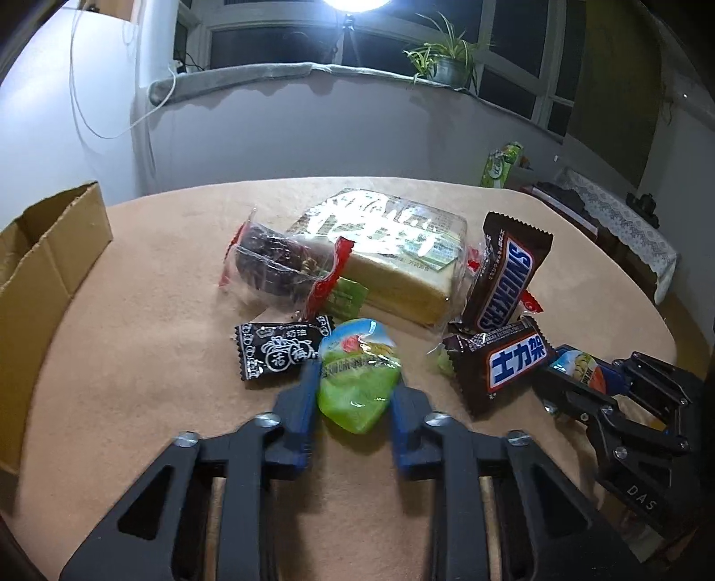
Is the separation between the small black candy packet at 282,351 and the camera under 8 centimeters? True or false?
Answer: False
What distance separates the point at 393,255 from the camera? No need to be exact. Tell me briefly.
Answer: Maybe 15 centimeters.
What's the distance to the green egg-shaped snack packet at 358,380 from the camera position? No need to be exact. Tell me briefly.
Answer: 10 centimeters from the camera.
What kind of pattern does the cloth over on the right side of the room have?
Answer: It is a pale cloth with a lacy, openwork-looking pattern.
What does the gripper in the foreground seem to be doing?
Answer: It seems to be picking up or holding a small green-wrapped snack between its jaws.
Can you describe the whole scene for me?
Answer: Several wrapped snacks and candies sit in a cluster on a round, tan-coloured table, with a cardboard box at the left. Black gripper jaws reach in from the front and another black gripper is at the right. Behind the table are a pale wall, dark windows, a bright lamp and a potted plant.
